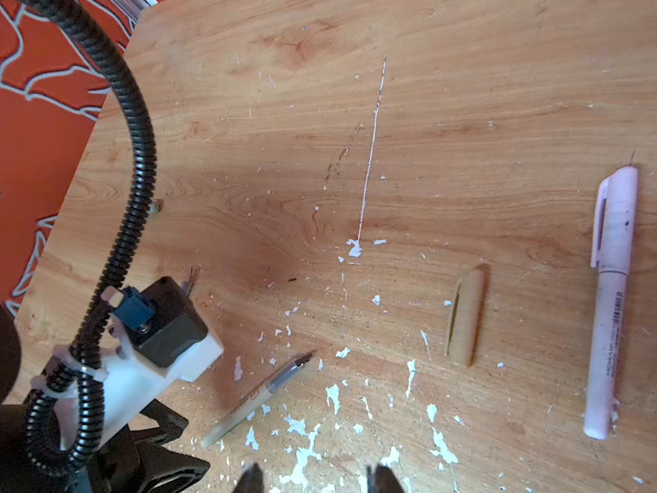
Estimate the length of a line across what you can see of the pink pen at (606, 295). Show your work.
Real size ≈ 13.7 cm
Edges: (592, 437), (619, 168)
Size in pixels = √((619 - 592)² + (437 - 168)²) = 270 px
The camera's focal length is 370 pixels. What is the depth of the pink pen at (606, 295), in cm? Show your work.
Distance from the camera = focal length · real size / size in pixels = 370 · 13.7 / 270 = 18.8 cm
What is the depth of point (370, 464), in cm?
24.1
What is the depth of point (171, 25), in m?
0.59
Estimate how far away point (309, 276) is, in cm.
30.9
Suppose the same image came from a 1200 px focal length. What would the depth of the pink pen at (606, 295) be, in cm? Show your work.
Distance from the camera = focal length · real size / size in pixels = 1200 · 13.7 / 270 = 60.9 cm
